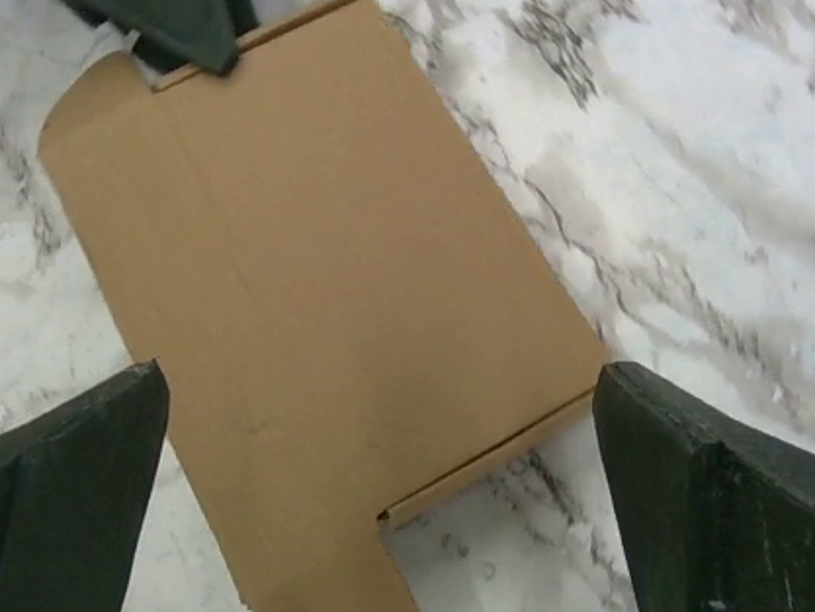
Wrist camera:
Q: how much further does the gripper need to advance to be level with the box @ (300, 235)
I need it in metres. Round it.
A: approx. 0.10 m
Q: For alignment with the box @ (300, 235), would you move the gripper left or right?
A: left
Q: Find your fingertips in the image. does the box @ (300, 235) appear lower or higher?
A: higher
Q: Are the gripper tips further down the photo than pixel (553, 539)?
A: no
